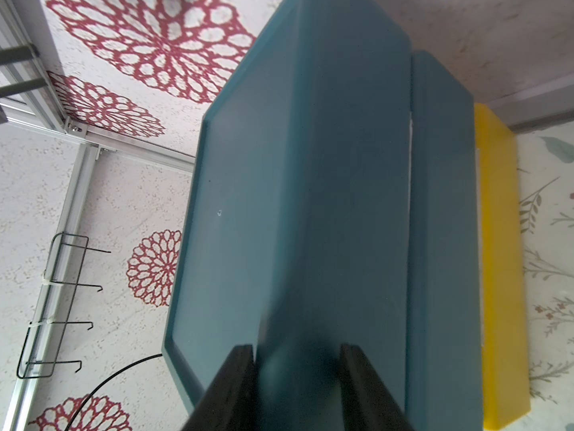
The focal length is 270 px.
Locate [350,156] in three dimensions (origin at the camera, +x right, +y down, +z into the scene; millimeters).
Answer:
(27, -23, 110)

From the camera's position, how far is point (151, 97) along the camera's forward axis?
405mm

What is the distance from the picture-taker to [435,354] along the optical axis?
0.13 metres

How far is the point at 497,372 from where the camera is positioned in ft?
0.53

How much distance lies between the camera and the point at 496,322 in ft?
0.55

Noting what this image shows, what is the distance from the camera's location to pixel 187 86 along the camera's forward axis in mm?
358

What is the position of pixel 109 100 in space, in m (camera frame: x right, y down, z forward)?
(-0.285, -0.173, 0.436)

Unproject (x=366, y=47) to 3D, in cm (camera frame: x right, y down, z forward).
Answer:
(3.8, -7.4, 12.5)

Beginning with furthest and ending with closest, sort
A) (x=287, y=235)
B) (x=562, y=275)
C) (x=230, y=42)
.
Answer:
(x=230, y=42) > (x=562, y=275) > (x=287, y=235)

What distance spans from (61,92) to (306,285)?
545 mm

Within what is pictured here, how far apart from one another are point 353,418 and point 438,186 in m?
0.12

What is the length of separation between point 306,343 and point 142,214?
0.65 m

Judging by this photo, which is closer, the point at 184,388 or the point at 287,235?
the point at 287,235

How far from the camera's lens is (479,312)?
0.513 ft

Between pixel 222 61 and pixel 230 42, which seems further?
pixel 222 61

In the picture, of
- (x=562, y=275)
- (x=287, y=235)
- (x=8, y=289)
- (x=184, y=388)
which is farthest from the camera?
(x=8, y=289)

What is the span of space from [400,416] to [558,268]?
0.22 m

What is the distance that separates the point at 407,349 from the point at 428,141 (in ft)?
0.33

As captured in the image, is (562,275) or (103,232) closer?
(562,275)

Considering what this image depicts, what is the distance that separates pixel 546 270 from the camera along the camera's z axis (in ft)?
0.65

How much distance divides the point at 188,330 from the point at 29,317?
0.55 meters

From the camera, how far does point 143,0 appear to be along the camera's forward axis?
0.774ft

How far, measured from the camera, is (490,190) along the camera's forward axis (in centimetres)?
18.5
